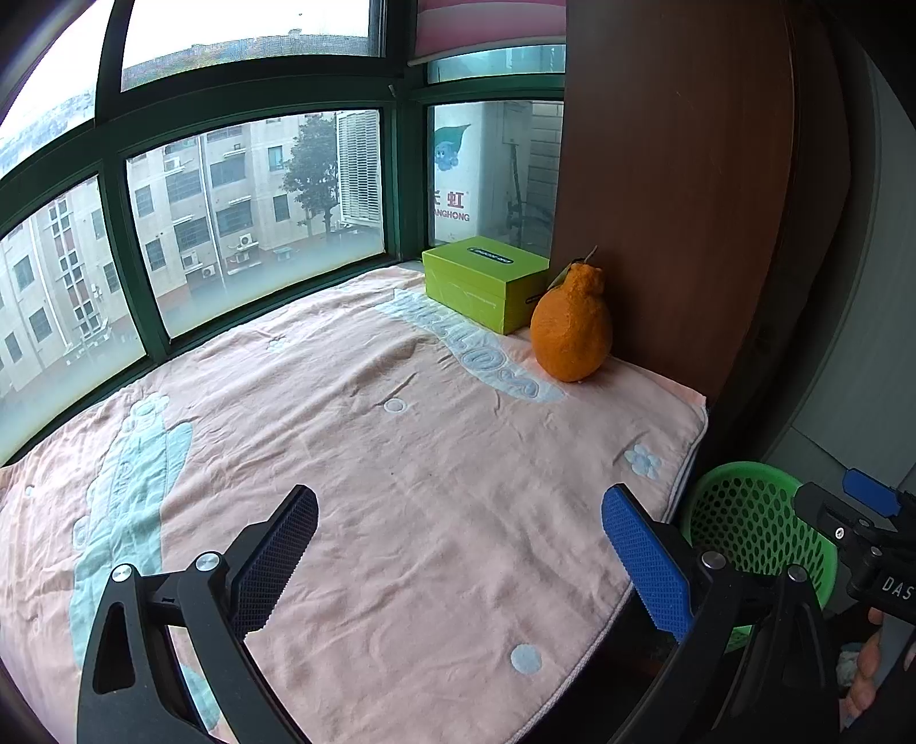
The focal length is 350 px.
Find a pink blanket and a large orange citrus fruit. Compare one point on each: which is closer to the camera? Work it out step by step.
Pink blanket: at (372, 458), depth ≈ 34.8 cm
Large orange citrus fruit: at (569, 332), depth ≈ 39.3 cm
Compare the depths: 34.8 < 39.3
Closer: pink blanket
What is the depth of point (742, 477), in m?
0.38
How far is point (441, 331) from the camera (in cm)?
55.1
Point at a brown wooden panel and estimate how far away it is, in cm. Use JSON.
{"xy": [675, 170], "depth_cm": 29.3}
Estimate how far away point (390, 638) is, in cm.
20.9
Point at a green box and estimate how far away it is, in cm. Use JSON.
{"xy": [486, 280], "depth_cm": 50.4}
